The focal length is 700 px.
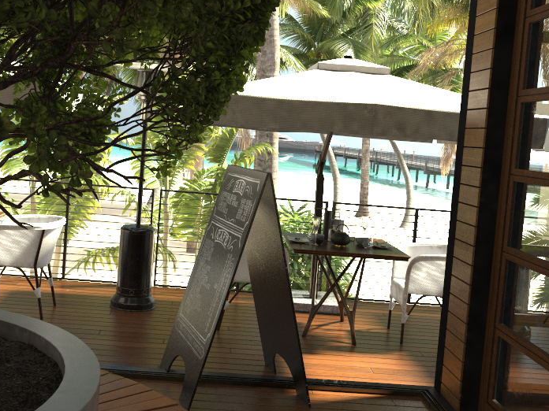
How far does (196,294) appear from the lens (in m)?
4.47

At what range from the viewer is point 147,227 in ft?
19.9

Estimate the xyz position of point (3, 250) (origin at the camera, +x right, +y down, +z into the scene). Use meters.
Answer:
(-2.14, 0.36, 5.44)

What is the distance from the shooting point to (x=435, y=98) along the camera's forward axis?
509cm

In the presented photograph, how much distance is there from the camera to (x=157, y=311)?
20.1 ft

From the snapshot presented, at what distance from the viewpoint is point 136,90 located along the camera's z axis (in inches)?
63.6

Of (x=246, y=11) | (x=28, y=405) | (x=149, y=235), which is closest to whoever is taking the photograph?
(x=246, y=11)

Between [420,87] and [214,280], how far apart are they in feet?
7.46

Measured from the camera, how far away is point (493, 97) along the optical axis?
4178 millimetres

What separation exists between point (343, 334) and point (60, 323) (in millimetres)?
2317

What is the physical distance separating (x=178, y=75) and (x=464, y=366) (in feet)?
11.2

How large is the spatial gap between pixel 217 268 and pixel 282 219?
7506 millimetres

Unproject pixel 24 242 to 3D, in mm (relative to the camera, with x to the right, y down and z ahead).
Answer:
(-1971, 297, 5431)

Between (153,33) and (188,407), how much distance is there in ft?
8.12

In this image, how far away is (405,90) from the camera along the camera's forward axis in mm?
5225

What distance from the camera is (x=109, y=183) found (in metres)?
10.5

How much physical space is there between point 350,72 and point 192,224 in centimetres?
660

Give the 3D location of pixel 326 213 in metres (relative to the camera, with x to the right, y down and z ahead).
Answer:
(0.44, 0.07, 6.09)

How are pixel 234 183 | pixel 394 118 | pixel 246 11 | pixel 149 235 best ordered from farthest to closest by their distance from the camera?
pixel 149 235
pixel 394 118
pixel 234 183
pixel 246 11

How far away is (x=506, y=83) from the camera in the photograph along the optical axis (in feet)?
13.7

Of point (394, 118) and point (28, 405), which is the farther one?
point (394, 118)

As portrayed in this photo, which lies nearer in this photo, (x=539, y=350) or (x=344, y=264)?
(x=539, y=350)

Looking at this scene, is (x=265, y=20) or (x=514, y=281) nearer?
(x=265, y=20)
